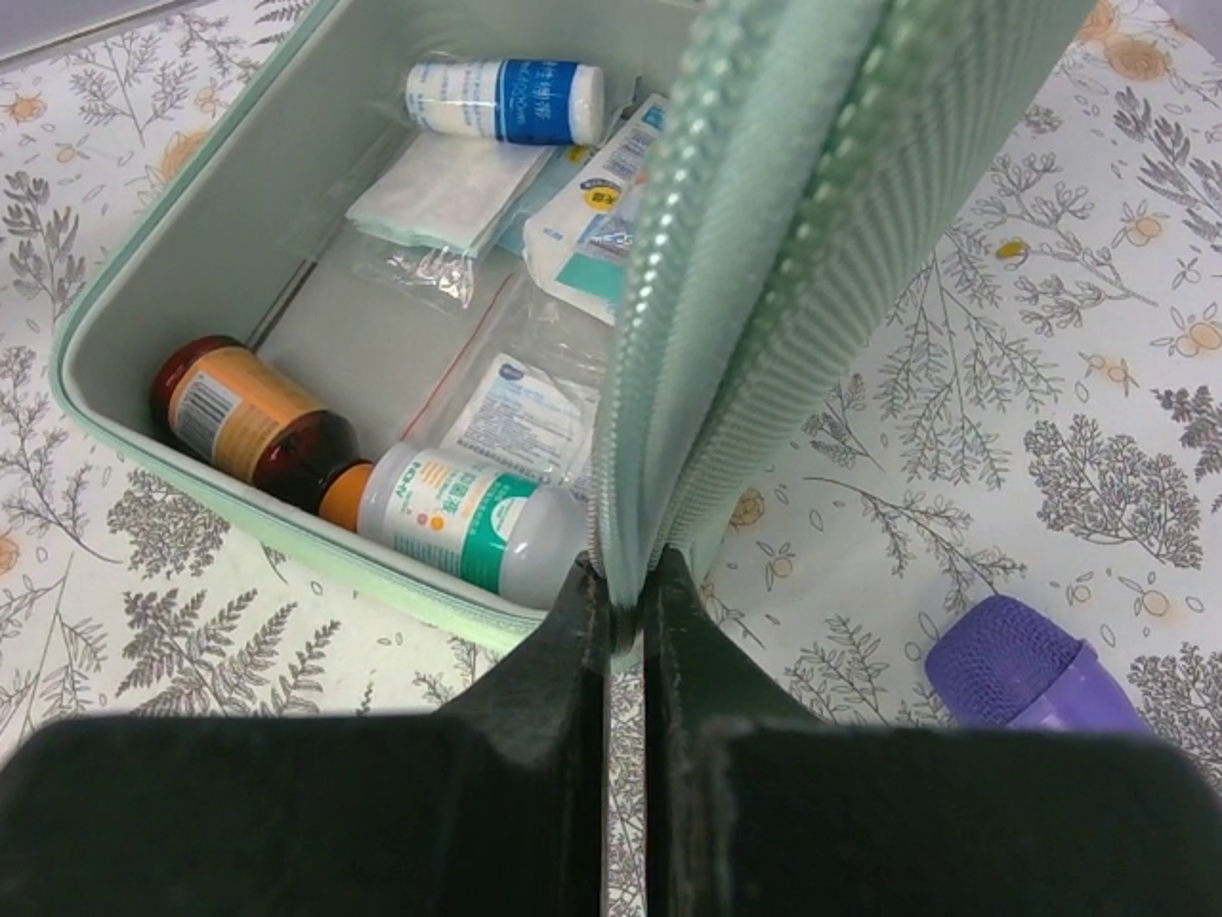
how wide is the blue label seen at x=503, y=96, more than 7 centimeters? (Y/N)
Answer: N
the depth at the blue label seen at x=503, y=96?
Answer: 34.8 centimeters
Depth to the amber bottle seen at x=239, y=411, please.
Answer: 29.5 centimeters
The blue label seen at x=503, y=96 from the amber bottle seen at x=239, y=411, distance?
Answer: 17.0 centimeters
